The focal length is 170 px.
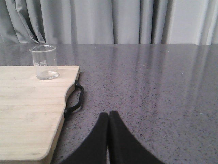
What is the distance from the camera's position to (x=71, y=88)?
31.8 centimetres

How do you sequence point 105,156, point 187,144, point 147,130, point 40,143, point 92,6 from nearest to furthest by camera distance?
point 105,156 → point 40,143 → point 187,144 → point 147,130 → point 92,6

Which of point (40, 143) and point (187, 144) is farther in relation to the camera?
point (187, 144)

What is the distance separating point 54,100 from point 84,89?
0.277 ft

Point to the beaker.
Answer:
(45, 62)

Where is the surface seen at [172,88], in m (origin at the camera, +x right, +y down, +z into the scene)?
(0.129, 0.021, 0.349)

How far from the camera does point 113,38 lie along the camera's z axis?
0.722 meters

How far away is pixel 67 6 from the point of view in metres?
0.683

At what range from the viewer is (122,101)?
0.301 metres

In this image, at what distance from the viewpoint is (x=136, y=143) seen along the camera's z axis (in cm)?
7.8

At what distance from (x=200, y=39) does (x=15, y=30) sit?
30.66 inches

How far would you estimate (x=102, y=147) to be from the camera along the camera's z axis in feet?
0.240

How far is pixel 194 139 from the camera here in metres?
0.219

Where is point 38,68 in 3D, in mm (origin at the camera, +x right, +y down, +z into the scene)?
(-140, -20, 330)

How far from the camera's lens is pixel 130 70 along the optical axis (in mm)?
440

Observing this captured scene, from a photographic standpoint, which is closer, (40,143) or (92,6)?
(40,143)

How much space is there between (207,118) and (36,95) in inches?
10.80

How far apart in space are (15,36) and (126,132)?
778 mm

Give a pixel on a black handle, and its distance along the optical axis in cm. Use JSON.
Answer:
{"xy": [81, 95], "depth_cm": 30.6}
